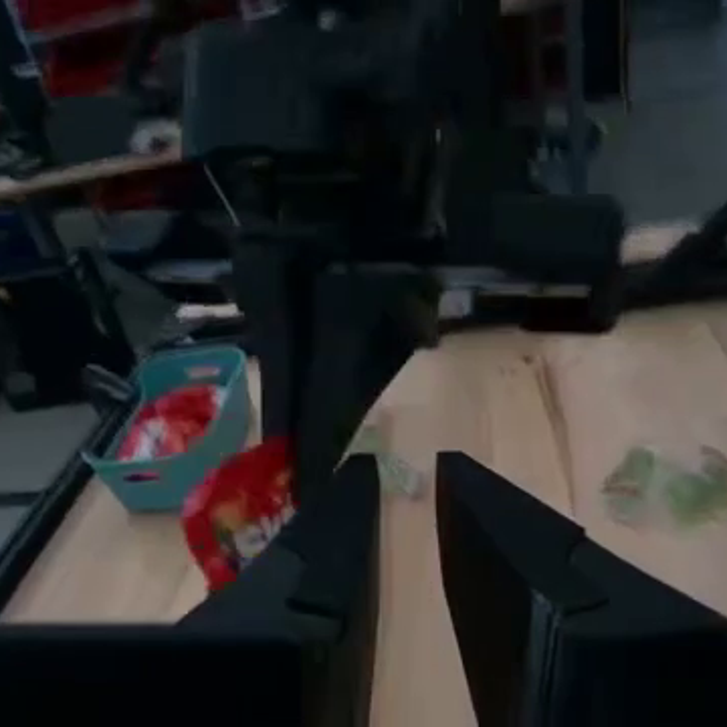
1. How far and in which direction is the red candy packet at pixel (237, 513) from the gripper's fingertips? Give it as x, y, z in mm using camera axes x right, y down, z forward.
(-40, 25, 88)
